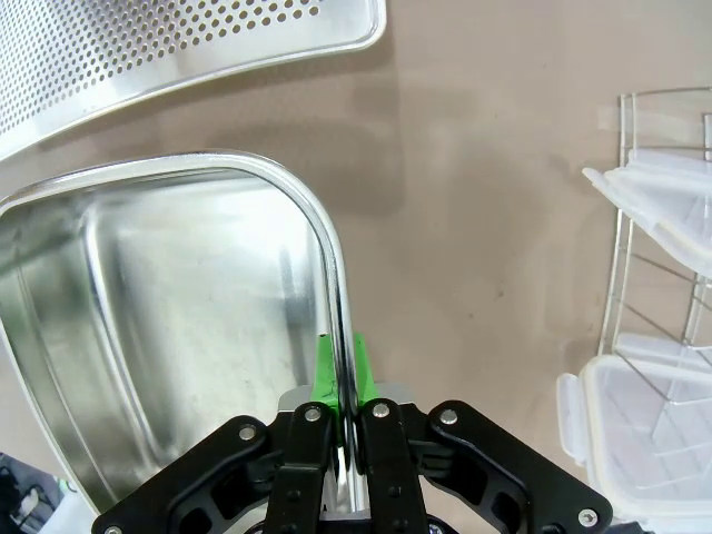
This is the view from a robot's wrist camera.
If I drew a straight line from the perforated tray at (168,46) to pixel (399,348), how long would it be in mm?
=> 294 millimetres
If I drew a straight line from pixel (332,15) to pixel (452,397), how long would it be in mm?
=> 298 millimetres
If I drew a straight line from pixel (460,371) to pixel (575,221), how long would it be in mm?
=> 141 millimetres
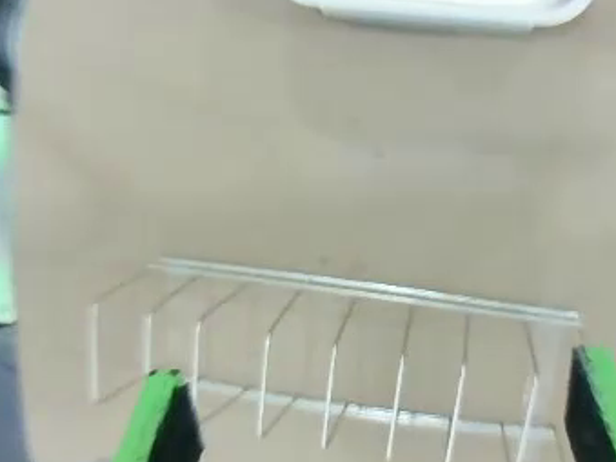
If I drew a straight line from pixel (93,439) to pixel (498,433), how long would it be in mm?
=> 326 millimetres
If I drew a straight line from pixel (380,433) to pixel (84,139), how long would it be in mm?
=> 307 millimetres
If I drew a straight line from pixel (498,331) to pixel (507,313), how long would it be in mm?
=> 15 millimetres
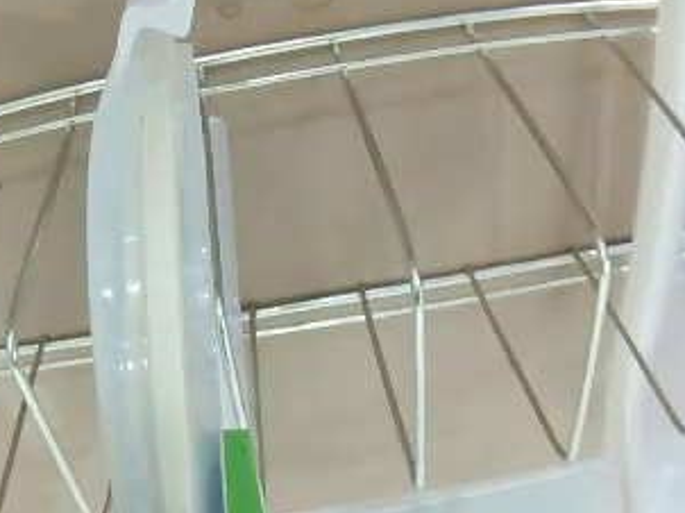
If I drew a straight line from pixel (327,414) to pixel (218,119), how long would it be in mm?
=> 132 millimetres
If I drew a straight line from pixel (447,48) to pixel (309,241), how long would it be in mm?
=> 80 millimetres
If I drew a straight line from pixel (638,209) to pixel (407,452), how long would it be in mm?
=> 133 millimetres
